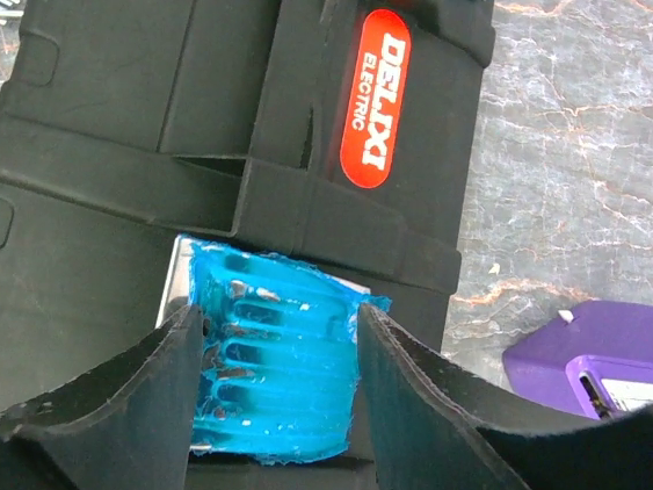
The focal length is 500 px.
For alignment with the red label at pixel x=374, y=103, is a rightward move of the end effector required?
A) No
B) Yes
B) Yes

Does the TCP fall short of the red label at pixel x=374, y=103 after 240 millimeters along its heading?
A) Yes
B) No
B) No

